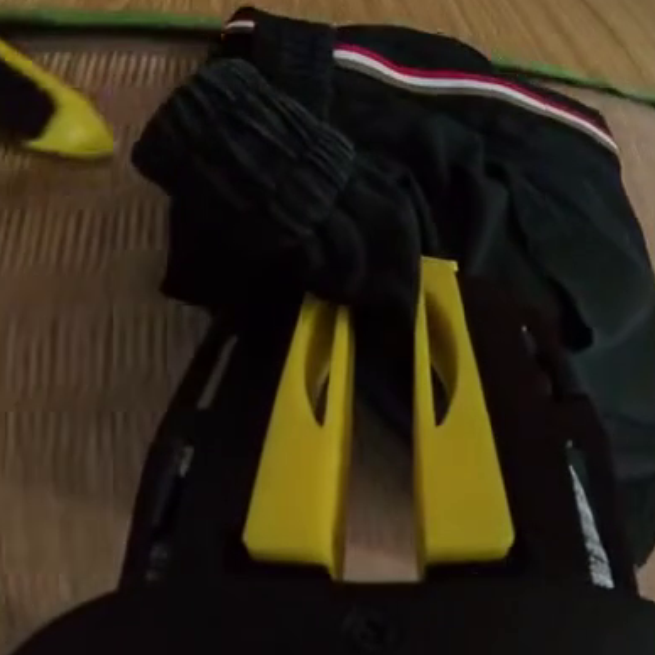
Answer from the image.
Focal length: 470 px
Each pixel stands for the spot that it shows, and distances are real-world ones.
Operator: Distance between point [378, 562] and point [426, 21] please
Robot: approximately 48.3 cm
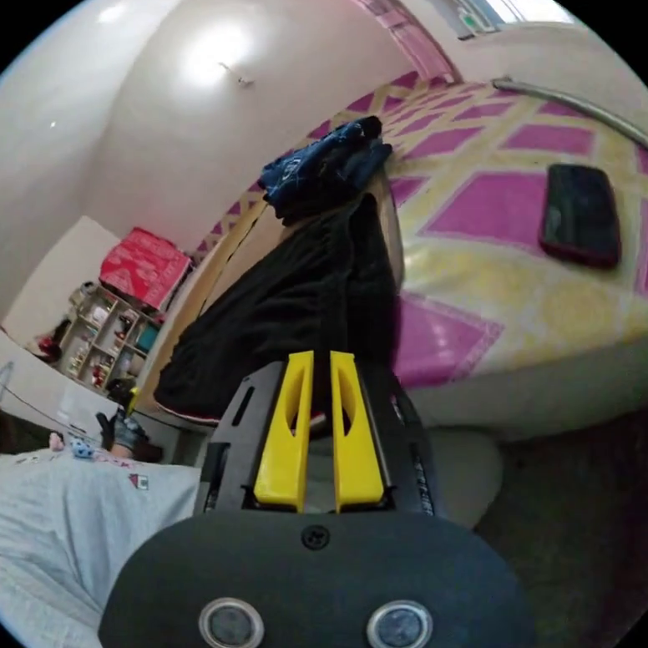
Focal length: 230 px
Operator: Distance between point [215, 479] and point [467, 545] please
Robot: approximately 7.3 cm
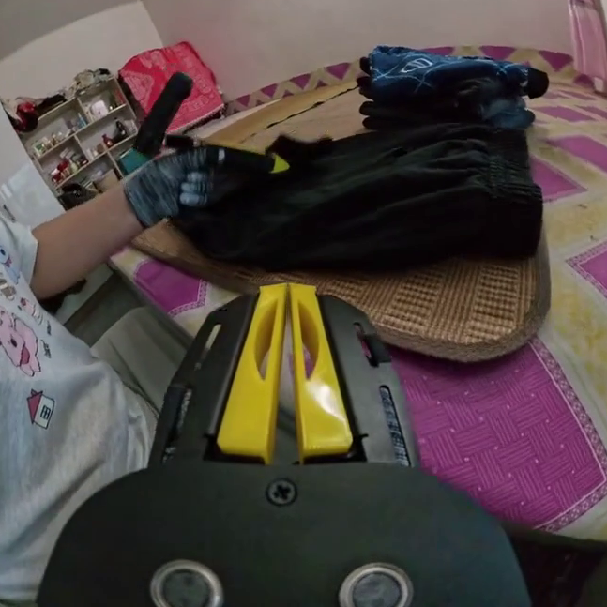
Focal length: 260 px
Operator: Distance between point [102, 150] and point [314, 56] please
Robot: approximately 246.4 cm
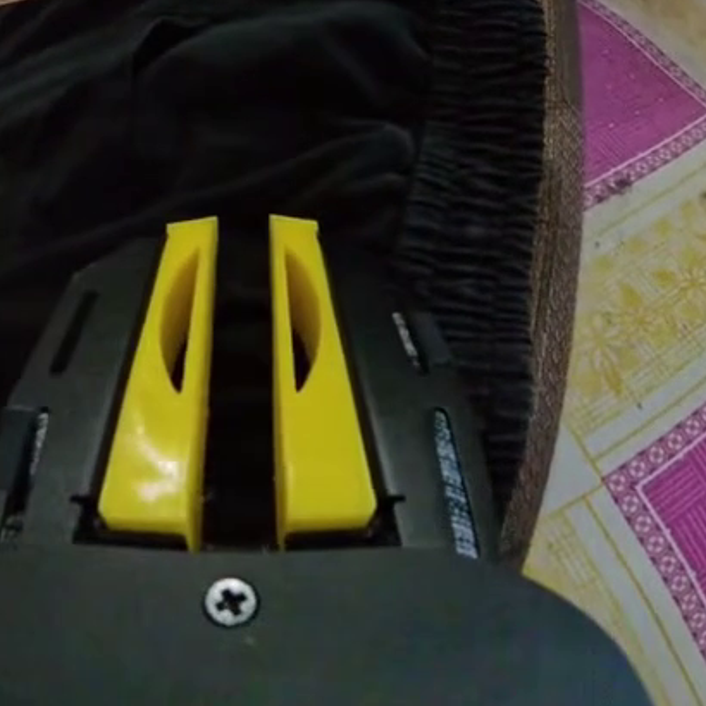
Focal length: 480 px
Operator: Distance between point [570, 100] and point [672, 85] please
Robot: approximately 7.4 cm
